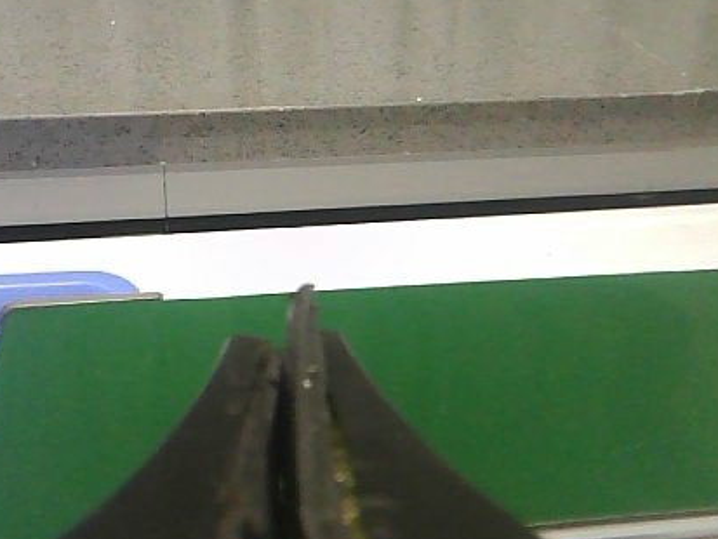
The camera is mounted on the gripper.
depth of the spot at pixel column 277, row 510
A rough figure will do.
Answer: About 99 mm.
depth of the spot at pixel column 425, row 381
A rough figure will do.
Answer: About 383 mm.
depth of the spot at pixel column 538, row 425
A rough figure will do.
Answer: About 366 mm.
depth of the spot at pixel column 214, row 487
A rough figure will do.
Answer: About 77 mm.
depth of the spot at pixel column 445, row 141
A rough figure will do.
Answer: About 599 mm.
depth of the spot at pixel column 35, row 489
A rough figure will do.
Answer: About 321 mm.
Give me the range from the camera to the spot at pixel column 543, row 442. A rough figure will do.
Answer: About 358 mm.
